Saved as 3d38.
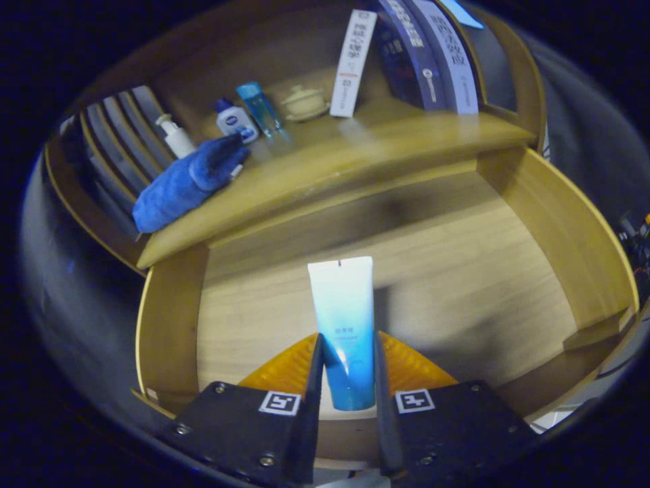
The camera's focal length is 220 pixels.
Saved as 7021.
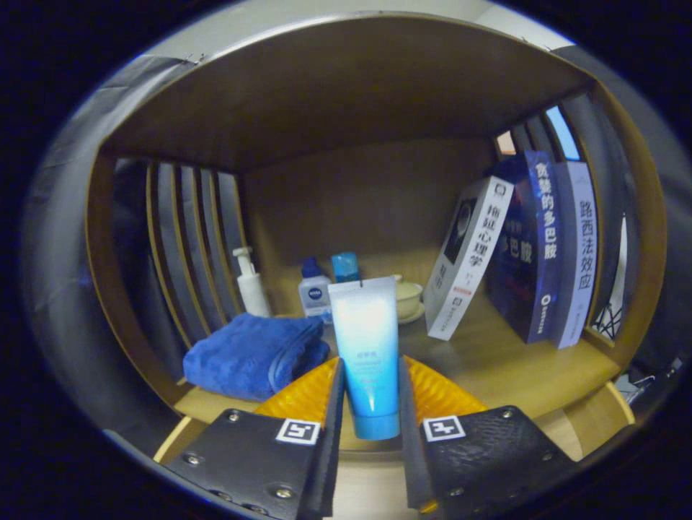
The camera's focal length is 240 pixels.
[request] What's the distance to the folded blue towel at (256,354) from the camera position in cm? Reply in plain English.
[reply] The estimated depth of the folded blue towel at (256,354) from the camera is 22.5 centimeters.
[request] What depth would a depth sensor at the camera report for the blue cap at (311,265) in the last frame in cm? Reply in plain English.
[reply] Relative to the camera, the blue cap at (311,265) in the last frame sits at a depth of 40.3 centimeters.
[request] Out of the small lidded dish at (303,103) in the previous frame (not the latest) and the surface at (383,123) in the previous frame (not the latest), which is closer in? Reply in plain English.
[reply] Checking the small lidded dish at (303,103) in the previous frame (not the latest) against the surface at (383,123) in the previous frame (not the latest), the one with less depth is the surface at (383,123) in the previous frame (not the latest).
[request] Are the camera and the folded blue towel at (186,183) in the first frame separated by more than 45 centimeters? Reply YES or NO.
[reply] NO
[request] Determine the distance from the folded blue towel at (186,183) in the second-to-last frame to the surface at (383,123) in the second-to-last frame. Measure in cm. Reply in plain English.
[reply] Going straight from the folded blue towel at (186,183) in the second-to-last frame to the surface at (383,123) in the second-to-last frame covers 25.0 centimeters.
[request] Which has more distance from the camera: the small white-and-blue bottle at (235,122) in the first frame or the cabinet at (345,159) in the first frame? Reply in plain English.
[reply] Comparing the cabinet at (345,159) in the first frame with the small white-and-blue bottle at (235,122) in the first frame, the object at greater depth is the small white-and-blue bottle.
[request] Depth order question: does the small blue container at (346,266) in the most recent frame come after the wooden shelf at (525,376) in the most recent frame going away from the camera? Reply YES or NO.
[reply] YES
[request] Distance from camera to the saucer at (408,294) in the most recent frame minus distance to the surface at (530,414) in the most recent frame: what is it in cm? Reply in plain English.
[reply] Subtracting the depth of the surface at (530,414) in the most recent frame from that of the saucer at (408,294) in the most recent frame gives 23.4 centimeters.
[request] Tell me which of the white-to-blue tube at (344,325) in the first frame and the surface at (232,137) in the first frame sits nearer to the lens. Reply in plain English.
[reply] Of the white-to-blue tube at (344,325) in the first frame and the surface at (232,137) in the first frame, the one in front from the camera's view is the white-to-blue tube at (344,325) in the first frame.
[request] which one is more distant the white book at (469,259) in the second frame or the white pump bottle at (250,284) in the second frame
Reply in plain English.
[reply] Comparing how far the white book at (469,259) in the second frame and the white pump bottle at (250,284) in the second frame are from the camera, the farther is the white pump bottle.
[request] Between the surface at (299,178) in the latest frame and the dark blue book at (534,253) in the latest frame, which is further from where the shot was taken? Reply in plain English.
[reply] Comparing how far the dark blue book at (534,253) in the latest frame and the surface at (299,178) in the latest frame are from the camera, the farther is the surface at (299,178) in the latest frame.
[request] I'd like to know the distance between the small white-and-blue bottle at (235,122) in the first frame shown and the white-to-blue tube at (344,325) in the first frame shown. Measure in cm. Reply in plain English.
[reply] The real-world distance between the small white-and-blue bottle at (235,122) in the first frame shown and the white-to-blue tube at (344,325) in the first frame shown is approximately 43.5 centimeters.
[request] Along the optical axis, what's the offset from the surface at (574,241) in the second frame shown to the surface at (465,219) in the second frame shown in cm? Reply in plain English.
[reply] The depth gap between the surface at (574,241) in the second frame shown and the farther surface at (465,219) in the second frame shown is 15.2 centimeters.
